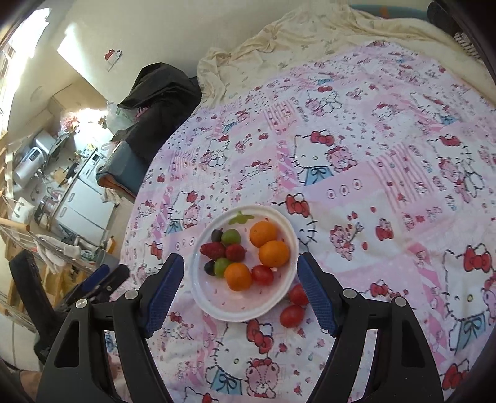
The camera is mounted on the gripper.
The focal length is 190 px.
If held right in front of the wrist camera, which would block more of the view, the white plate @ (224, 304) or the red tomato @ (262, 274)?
the white plate
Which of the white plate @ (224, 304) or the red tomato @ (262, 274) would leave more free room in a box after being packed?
the red tomato
